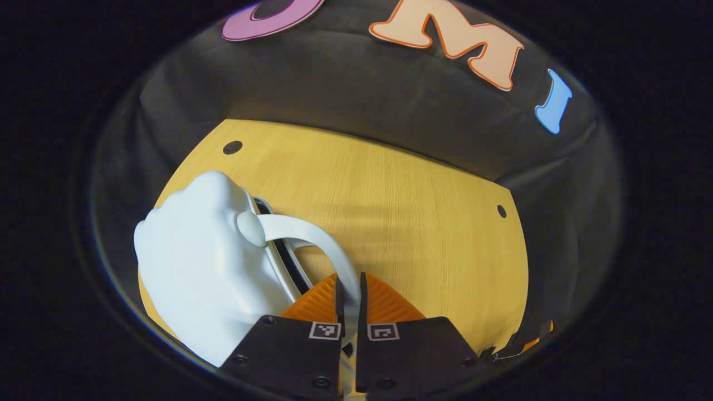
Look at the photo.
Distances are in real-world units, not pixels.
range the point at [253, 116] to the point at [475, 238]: 0.72m
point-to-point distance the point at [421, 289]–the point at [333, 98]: 0.50m
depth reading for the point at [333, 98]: 0.34m
